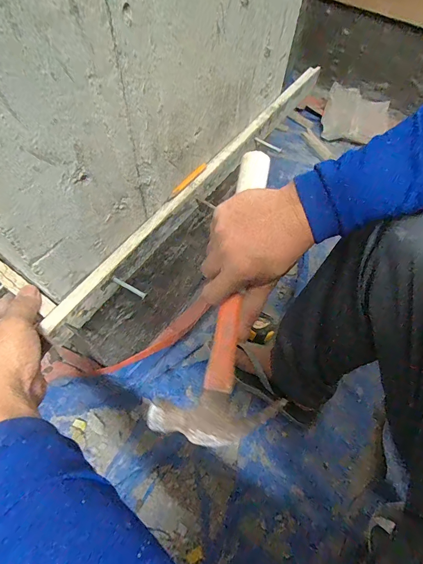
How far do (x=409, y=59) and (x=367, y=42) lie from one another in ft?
0.525

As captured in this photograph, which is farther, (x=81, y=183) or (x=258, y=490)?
(x=258, y=490)

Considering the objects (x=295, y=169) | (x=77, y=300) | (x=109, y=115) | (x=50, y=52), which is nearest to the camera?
(x=50, y=52)

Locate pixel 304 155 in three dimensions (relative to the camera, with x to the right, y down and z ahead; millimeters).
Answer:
(317, -428, 1086)

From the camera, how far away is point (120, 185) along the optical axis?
1.059 feet

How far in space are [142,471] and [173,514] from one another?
0.088 metres

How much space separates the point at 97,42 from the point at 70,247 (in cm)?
16.8

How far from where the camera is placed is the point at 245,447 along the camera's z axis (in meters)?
0.626

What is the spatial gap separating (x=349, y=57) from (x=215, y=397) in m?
1.417

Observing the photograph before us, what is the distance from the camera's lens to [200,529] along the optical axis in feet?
1.842

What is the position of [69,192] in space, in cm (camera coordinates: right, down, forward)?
(-12.1, -7.6, 27.2)

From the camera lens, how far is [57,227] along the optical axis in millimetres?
282

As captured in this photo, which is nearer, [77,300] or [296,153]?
[77,300]

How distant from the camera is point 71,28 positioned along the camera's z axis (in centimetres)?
20.3

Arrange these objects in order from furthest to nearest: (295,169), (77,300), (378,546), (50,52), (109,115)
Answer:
(295,169) > (378,546) > (77,300) > (109,115) > (50,52)

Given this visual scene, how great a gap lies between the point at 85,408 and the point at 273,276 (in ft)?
1.728

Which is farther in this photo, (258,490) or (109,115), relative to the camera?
(258,490)

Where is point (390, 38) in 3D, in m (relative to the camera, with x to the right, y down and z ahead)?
(0.599, -0.815, 1.071)

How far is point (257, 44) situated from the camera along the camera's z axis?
1.335ft

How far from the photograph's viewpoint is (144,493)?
57.4 centimetres

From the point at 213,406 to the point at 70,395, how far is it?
0.453 m

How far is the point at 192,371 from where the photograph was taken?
68.6 centimetres

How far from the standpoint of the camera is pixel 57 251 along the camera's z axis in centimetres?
29.7
